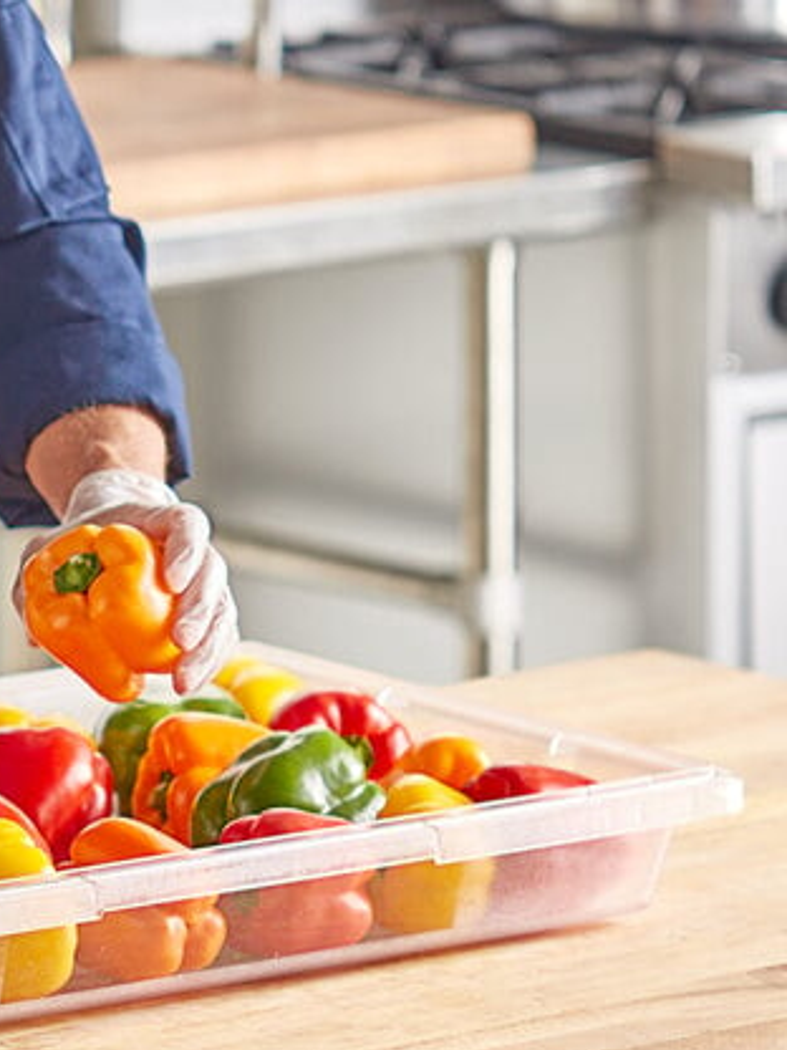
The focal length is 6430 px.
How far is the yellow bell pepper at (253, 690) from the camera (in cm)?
352.4
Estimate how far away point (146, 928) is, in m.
3.242
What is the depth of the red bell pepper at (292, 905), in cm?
327.3
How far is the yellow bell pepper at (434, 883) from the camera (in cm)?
329.6
